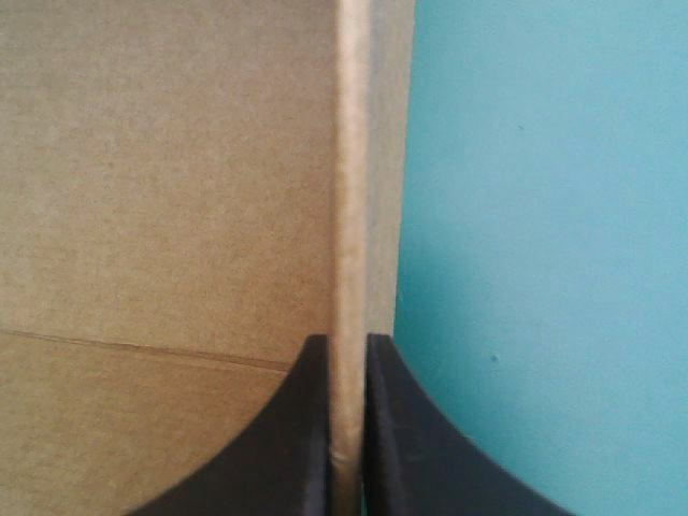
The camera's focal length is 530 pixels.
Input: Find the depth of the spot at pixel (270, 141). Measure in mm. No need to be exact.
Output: Approximately 174 mm
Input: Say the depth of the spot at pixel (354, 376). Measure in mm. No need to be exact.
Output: Approximately 96 mm
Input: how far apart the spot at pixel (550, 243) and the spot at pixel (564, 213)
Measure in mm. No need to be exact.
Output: Approximately 24 mm
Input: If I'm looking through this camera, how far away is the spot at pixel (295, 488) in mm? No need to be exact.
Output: Approximately 64 mm
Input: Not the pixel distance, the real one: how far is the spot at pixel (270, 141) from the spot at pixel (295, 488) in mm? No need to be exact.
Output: Approximately 127 mm
